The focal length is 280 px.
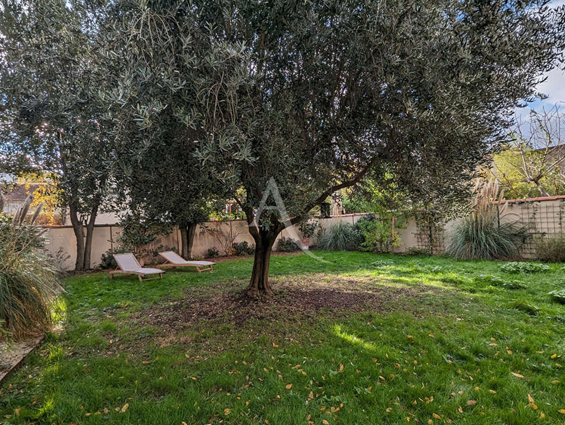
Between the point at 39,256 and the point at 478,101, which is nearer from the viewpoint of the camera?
the point at 478,101

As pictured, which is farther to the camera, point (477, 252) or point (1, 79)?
point (477, 252)

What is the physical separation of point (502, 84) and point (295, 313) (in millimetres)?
3975

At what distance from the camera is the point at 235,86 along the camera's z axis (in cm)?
262

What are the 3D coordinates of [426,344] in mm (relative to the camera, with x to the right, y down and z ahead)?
(1647, 1512, 3108)

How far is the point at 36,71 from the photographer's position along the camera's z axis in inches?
148

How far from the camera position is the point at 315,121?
11.9 feet

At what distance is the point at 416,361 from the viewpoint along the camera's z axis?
2.77 meters

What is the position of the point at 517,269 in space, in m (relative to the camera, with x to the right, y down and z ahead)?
(5.35, 1.31, 6.19)

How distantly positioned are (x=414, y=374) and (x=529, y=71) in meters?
3.73

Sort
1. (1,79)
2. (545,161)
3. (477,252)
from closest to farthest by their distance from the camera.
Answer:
1. (1,79)
2. (477,252)
3. (545,161)

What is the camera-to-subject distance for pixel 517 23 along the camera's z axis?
10.3ft

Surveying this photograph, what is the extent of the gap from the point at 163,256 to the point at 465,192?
8271 millimetres

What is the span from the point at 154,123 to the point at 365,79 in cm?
236

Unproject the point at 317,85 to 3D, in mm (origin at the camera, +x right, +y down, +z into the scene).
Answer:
(442, -1583, 3535)

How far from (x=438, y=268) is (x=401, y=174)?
4.55 metres

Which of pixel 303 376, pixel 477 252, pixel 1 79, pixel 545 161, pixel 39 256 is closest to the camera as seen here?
pixel 303 376

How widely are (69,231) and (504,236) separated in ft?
43.4

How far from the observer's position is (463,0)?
3.15m

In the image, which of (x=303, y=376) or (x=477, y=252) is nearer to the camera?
(x=303, y=376)

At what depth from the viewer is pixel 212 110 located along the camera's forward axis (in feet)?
9.32

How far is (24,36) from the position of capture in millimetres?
4110

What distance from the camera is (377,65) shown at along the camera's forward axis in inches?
117
